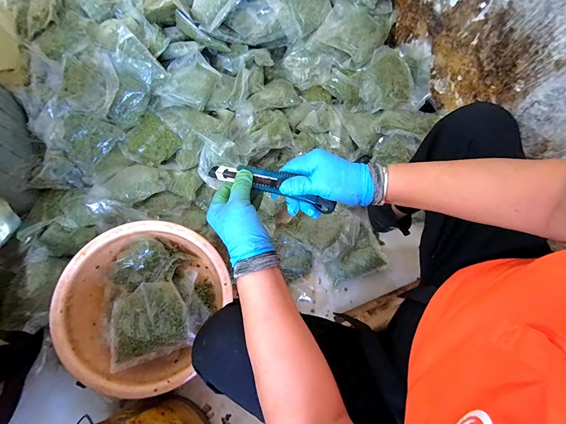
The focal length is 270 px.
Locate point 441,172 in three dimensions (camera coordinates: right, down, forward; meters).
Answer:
(0.186, -0.047, 0.323)

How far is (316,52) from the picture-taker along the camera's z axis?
2.964 feet

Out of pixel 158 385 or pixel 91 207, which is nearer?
pixel 158 385

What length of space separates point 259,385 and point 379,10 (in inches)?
42.67

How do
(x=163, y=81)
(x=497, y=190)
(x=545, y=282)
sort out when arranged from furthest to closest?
(x=163, y=81) → (x=497, y=190) → (x=545, y=282)

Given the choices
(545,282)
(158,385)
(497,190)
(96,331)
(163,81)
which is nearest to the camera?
(545,282)

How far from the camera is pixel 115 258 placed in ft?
2.308

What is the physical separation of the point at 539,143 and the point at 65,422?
4.269 feet

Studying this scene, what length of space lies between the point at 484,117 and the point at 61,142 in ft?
3.521

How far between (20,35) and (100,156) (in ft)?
1.810

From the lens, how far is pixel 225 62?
0.937 m

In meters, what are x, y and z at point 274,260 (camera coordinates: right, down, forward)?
(-0.010, 0.058, 0.332)

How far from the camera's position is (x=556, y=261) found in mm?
243

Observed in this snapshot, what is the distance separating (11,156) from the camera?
819mm

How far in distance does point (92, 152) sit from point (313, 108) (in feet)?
2.263

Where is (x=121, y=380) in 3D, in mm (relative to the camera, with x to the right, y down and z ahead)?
(-365, 381, 621)

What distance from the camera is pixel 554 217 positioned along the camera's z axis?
11.40 inches

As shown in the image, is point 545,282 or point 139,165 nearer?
point 545,282

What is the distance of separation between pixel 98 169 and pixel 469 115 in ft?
3.107

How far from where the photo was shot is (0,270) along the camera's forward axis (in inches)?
32.18

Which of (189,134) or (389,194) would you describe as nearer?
(389,194)

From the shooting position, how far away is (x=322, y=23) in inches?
35.72

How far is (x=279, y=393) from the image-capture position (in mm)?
275
